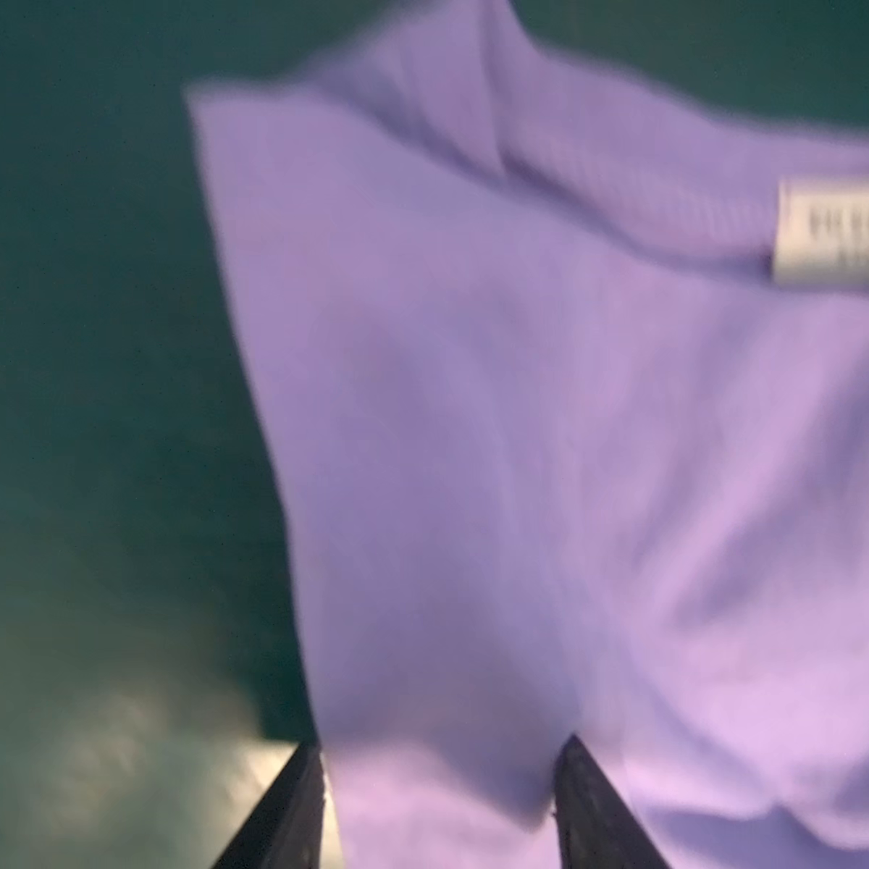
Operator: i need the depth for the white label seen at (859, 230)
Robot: 88 mm.
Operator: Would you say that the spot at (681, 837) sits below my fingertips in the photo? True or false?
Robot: True.
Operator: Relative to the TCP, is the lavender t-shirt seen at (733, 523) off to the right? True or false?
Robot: True.
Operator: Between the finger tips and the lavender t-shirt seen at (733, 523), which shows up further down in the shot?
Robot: The finger tips.
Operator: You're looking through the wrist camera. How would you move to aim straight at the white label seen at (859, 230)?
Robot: 77 mm to the right, 81 mm up.
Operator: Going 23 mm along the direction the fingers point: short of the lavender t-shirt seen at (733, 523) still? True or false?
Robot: False.
